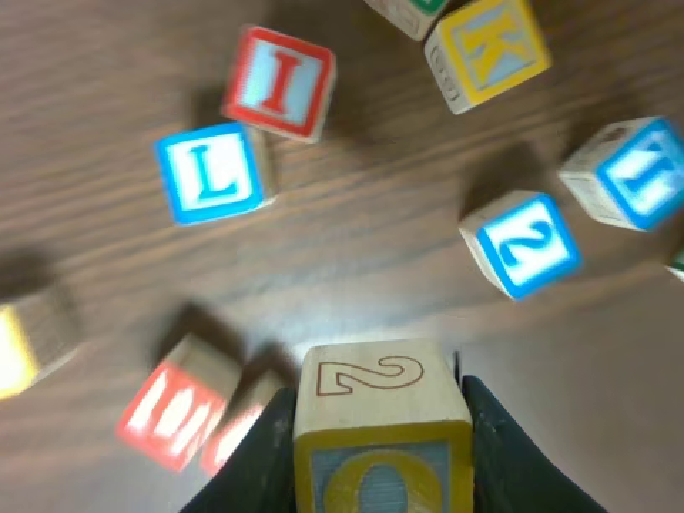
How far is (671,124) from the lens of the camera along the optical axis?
0.595 feet

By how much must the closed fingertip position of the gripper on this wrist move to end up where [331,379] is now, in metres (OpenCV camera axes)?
(-0.008, -0.009, 0.000)

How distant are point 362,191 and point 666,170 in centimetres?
11.1

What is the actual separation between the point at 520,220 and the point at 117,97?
161 millimetres

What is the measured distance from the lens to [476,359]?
0.666 ft

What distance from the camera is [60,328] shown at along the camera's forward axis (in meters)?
0.197

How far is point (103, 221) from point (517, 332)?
18.2 centimetres

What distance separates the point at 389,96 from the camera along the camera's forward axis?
18.3 cm

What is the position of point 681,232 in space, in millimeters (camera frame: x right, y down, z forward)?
(147, -10, 190)

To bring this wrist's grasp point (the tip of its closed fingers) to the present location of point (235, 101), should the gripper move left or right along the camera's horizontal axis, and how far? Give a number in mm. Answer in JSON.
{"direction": "left", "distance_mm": 40}

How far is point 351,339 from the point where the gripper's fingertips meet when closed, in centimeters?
10.8

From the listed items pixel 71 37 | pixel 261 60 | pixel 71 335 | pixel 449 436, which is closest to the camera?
pixel 449 436

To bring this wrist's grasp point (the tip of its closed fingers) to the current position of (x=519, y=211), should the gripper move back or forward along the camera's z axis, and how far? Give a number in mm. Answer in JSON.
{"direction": "forward", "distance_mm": 65}

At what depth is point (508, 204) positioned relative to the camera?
0.561ft

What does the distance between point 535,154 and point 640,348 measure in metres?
0.101

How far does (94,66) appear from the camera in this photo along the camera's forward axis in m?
0.184

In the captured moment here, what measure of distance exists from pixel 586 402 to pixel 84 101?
250mm

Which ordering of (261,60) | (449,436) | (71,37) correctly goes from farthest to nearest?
(71,37) > (261,60) > (449,436)

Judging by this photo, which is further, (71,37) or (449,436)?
(71,37)

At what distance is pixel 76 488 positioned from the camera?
0.220 m

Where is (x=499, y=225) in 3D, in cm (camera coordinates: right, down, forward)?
(5.6, -1.1, 16.1)

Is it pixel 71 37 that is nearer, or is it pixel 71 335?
pixel 71 37

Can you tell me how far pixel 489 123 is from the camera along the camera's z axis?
7.22 inches

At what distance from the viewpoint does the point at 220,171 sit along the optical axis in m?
0.160

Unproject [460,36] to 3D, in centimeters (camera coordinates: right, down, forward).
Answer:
(3.9, -7.3, 15.0)

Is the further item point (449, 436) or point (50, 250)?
point (50, 250)

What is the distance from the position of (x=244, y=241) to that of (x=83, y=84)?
0.086 meters
